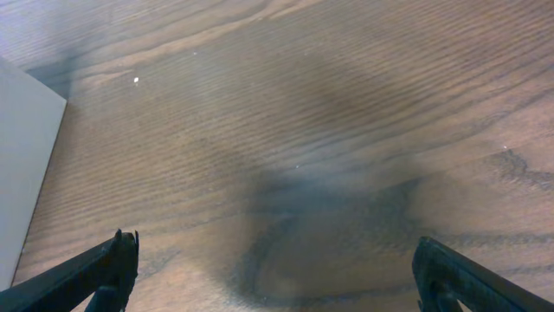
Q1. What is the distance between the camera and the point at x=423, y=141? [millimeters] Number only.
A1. 179

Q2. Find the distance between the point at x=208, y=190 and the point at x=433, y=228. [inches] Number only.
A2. 5.6

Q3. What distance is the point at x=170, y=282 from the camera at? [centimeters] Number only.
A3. 17.6

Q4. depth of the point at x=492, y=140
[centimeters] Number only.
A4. 17.0

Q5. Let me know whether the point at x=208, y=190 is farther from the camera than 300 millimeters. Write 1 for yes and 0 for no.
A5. 0

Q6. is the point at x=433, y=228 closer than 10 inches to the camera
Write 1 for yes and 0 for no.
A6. 1

